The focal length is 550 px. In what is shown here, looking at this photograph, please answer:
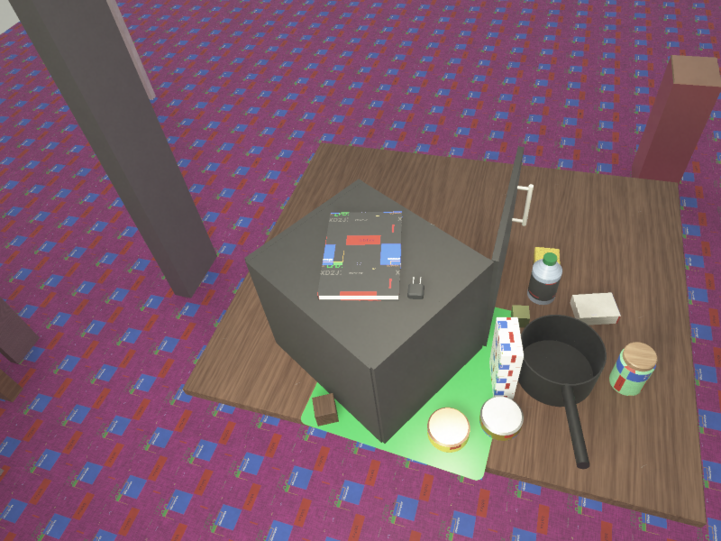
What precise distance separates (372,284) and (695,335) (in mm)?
1833

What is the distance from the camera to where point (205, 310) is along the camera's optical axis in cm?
255.1

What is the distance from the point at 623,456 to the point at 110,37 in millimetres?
1950

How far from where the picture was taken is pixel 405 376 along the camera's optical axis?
1006 millimetres

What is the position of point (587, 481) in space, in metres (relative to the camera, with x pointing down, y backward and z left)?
(0.398, -1.036, -0.429)

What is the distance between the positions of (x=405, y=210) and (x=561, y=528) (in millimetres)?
1315

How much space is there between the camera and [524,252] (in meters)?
1.418

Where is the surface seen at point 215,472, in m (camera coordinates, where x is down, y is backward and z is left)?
(0.751, -2.042, 0.540)

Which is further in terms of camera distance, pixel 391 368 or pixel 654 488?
pixel 654 488

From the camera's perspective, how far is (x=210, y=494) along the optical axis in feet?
6.525

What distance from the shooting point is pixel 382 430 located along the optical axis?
107.3 centimetres

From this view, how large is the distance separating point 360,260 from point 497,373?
1.170 ft

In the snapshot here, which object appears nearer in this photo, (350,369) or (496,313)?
(350,369)

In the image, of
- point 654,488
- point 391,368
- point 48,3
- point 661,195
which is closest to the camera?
point 391,368

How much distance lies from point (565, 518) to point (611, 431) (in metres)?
0.908

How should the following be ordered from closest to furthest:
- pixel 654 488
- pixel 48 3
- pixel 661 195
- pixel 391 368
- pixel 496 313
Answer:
pixel 391 368 < pixel 654 488 < pixel 496 313 < pixel 661 195 < pixel 48 3

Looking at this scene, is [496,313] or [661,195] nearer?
[496,313]

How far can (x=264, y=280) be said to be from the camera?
3.486 feet

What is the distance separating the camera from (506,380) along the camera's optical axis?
3.606 ft

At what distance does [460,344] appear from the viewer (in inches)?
44.40

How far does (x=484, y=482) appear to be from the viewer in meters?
1.925

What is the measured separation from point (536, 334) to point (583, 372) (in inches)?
4.91

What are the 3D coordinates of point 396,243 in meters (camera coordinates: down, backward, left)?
(-0.051, -1.055, -0.069)
